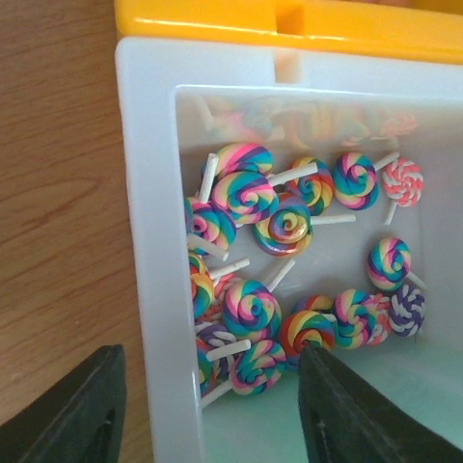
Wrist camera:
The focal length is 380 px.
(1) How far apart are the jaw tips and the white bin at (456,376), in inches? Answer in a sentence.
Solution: The distance separating the white bin at (456,376) from the fingertips is 5 in.
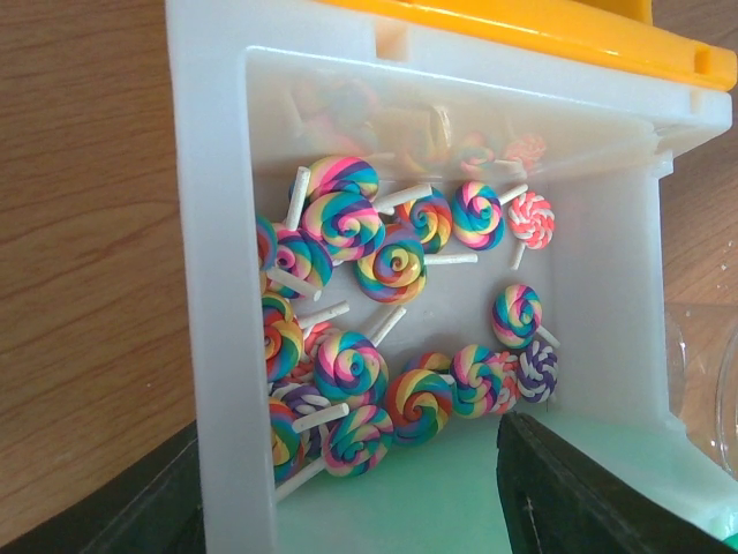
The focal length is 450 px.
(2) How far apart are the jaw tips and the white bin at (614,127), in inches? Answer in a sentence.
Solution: The distance separating the white bin at (614,127) from the fingertips is 4 in.
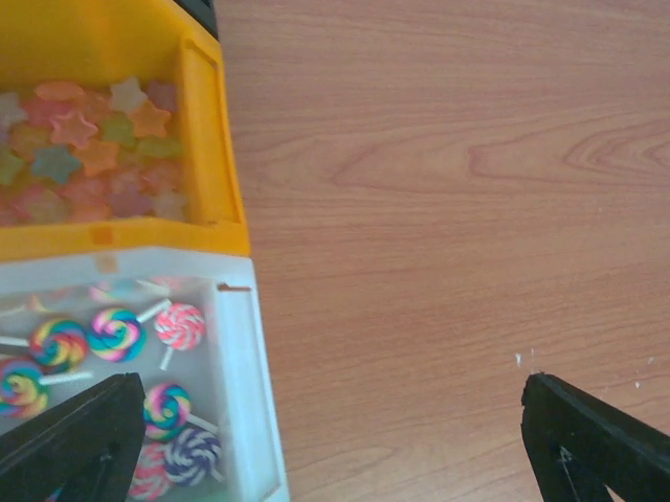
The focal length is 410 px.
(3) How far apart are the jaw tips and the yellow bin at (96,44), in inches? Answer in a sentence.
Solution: The distance separating the yellow bin at (96,44) from the fingertips is 8 in.
